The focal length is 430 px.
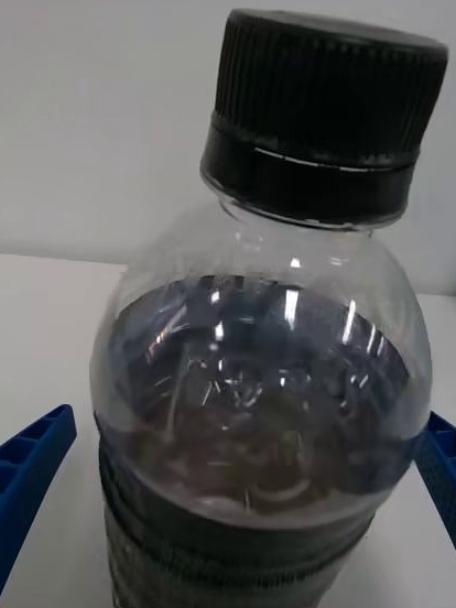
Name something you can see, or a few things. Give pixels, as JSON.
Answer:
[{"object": "PET bottle", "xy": [271, 378]}]

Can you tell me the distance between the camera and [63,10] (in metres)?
0.238

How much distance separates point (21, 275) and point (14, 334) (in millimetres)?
64

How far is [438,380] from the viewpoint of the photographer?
0.275 meters

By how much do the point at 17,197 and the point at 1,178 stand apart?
1.5 centimetres

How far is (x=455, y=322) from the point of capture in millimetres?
327

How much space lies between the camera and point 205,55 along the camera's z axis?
0.248 m

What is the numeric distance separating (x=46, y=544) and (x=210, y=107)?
24.5 centimetres

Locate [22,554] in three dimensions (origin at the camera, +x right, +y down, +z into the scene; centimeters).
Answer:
(-8.0, 9.7, 17.2)

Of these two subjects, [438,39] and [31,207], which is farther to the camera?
[31,207]

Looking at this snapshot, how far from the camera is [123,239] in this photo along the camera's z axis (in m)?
0.327

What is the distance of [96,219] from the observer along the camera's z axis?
1.043ft

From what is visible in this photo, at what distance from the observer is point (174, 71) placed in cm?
25.5

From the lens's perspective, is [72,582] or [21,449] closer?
[21,449]

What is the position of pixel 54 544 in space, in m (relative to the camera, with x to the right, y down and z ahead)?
(-0.069, 0.096, 0.176)

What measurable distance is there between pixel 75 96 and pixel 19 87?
3.4cm

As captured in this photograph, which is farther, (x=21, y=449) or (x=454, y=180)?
(x=454, y=180)

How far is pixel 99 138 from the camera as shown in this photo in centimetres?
28.2
